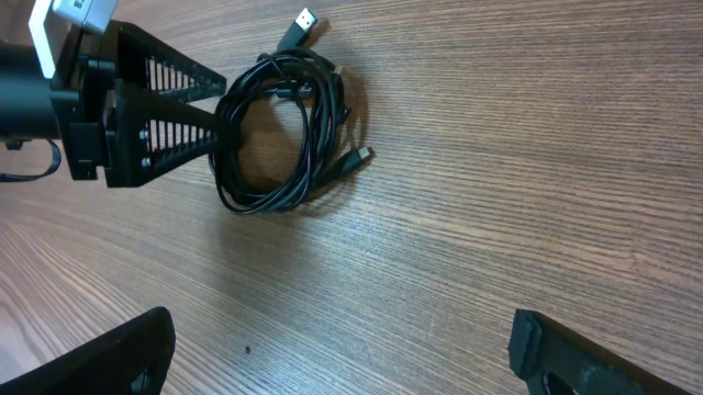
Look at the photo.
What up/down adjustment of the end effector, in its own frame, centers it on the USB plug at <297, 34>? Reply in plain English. In the tool frame, the vertical correction needed to align with the USB plug at <297, 34> is 71 mm up.
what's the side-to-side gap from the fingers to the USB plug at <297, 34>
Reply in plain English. The side-to-side move that centers the gripper on the USB plug at <297, 34> is 40 mm to the left.
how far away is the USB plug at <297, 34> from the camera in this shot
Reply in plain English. Along the camera's viewing axis, the USB plug at <297, 34> is 268 mm out.
